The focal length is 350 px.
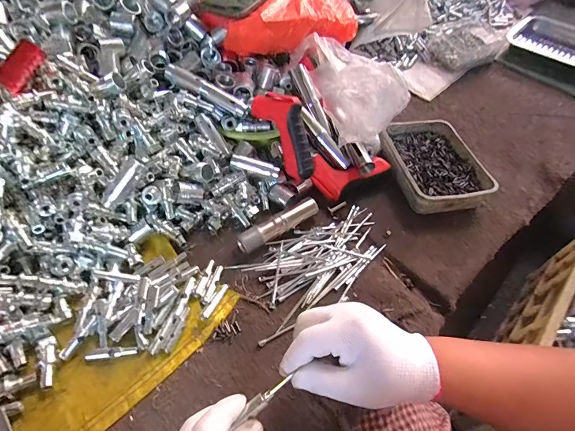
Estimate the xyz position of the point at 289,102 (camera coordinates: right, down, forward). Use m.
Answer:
(0.003, -0.162, 0.500)

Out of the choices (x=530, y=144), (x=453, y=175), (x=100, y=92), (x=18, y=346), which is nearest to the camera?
(x=18, y=346)

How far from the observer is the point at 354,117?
533 mm

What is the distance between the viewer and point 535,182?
2.001 feet

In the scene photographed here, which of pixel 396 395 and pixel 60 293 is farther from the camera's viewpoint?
pixel 60 293

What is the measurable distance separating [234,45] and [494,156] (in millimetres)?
533

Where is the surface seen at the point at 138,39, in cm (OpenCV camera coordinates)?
(-23.8, -28.2, 55.4)

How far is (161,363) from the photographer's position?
0.373 m

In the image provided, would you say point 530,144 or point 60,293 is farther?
point 530,144

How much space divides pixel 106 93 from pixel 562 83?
106.8 centimetres

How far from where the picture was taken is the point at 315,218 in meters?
0.522

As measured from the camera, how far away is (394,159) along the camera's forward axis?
570mm

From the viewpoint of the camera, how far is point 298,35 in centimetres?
62.0

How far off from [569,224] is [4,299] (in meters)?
1.382

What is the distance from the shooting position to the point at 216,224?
1.579ft

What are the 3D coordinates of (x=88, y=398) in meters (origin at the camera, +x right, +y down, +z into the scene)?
(-0.201, 0.185, 0.349)

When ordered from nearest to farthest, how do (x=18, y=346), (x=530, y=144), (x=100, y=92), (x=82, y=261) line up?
(x=18, y=346) → (x=82, y=261) → (x=100, y=92) → (x=530, y=144)

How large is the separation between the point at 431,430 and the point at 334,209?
0.320 metres

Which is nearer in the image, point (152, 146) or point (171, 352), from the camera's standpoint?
point (171, 352)

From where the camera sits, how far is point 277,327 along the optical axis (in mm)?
409

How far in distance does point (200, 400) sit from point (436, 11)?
141.8 cm

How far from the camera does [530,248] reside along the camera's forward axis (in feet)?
3.820

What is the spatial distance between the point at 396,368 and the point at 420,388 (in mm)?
27
